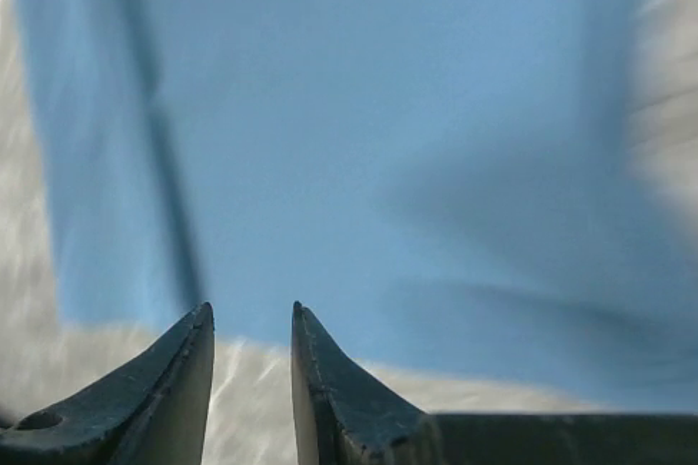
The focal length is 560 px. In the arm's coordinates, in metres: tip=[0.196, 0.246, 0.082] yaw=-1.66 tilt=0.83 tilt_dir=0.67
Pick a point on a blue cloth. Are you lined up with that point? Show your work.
Blue cloth: at (359, 118)
Spot straight below the gripper: (377, 255)
Error right in the picture: about -0.009 m
Error up in the picture: about 0.048 m
Picture right, in the arm's axes = (cos(yaw), sin(yaw)) = (cos(-1.66), sin(-1.66)) = (-0.089, -0.996)
Picture up, in the arm's axes = (-sin(yaw), cos(yaw)) = (0.996, -0.089)
Move = error right * picture right + error up * picture up = -0.009 * (-0.089, -0.996) + 0.048 * (0.996, -0.089) = (0.049, 0.005) m
Goal = tip + move = (0.196, 0.246) + (0.049, 0.005) = (0.245, 0.251) m
Length of the move = sqrt(0.049^2 + 0.005^2) = 0.049 m
Lined up (within 0.02 m)? 0.049 >= 0.02, so no
